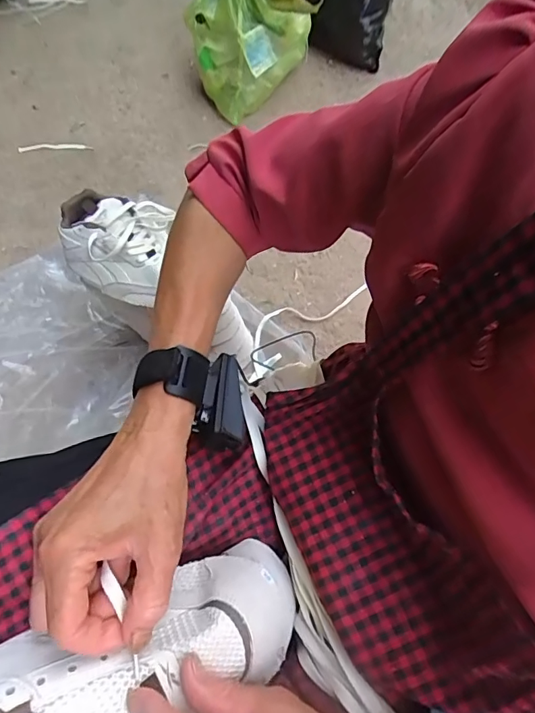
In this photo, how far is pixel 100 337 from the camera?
0.811 meters

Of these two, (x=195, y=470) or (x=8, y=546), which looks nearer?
(x=8, y=546)

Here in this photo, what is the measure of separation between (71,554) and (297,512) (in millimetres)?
148

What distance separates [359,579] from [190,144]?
97.0 centimetres

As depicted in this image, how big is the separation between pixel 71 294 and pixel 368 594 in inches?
28.74

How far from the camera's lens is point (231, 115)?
1030mm

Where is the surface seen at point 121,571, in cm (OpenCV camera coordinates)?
(-9.2, 13.3, 29.5)

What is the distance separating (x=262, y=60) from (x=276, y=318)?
23.07 inches

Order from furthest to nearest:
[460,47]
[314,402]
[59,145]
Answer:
[59,145]
[314,402]
[460,47]

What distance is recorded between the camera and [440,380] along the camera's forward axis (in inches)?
9.89

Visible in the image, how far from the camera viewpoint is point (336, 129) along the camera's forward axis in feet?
0.939

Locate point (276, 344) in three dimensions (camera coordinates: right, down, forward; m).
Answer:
(0.015, -0.022, 0.811)

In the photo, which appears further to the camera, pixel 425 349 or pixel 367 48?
pixel 367 48

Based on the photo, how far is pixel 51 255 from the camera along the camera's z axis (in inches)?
34.62

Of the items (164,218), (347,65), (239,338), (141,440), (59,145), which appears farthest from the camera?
(347,65)

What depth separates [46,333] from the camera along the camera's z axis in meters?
0.802

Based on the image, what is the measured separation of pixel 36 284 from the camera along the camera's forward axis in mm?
819

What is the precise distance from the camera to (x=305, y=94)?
106.1cm

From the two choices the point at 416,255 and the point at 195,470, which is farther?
the point at 195,470

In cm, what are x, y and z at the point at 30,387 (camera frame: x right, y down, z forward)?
(-40.3, 5.2, 78.1)

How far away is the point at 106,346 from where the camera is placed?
803mm

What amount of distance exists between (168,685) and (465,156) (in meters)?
0.327

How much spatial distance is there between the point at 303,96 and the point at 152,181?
423 millimetres
